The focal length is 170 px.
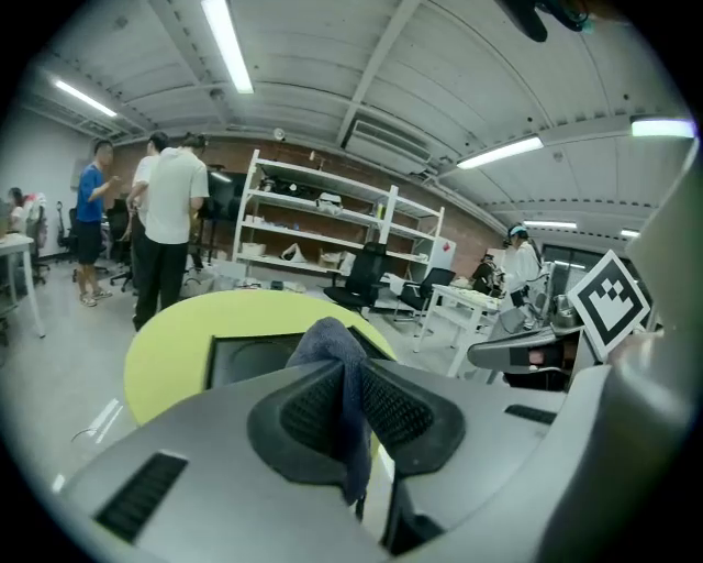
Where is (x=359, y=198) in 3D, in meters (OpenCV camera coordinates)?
(0.170, -1.481, 2.898)

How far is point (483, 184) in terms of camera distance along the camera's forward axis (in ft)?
9.014

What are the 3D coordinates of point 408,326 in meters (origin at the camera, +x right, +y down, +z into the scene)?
(0.932, 0.774, 2.558)

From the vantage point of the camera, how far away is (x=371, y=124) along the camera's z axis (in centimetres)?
189.5

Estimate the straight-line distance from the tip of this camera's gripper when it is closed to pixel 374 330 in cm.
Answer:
40.3

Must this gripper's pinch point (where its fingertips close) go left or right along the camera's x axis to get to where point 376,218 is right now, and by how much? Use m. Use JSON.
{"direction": "right", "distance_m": 0.379}

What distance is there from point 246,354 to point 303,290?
2314 millimetres

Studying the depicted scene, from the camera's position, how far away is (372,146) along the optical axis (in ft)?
7.473

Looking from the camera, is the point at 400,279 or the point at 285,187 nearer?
the point at 285,187

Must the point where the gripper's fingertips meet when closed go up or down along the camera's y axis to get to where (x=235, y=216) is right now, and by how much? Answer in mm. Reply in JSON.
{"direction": "up", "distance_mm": 959}

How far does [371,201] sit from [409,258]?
1.289 meters

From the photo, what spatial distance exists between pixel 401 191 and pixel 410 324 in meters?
2.635

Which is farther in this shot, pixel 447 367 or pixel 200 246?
pixel 200 246

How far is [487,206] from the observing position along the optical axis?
11.772 feet

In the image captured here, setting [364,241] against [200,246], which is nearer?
[200,246]

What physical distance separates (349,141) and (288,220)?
1690mm

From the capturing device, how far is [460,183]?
308.2 centimetres

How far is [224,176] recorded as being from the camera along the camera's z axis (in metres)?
1.868

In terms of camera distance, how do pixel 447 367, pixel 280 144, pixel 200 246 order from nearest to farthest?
1. pixel 447 367
2. pixel 200 246
3. pixel 280 144

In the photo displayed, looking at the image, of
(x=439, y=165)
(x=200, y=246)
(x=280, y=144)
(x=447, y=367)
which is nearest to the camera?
(x=447, y=367)

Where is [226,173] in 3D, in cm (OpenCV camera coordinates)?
(-181.9, -155.0, 186.6)

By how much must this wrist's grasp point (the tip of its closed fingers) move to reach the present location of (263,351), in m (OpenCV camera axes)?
(-0.128, 0.047, 0.092)

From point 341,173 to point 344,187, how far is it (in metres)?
0.579

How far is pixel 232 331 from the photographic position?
0.345 m

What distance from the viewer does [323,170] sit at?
8.854ft

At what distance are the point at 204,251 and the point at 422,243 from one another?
4034 mm

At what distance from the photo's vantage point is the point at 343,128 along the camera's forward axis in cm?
208.7
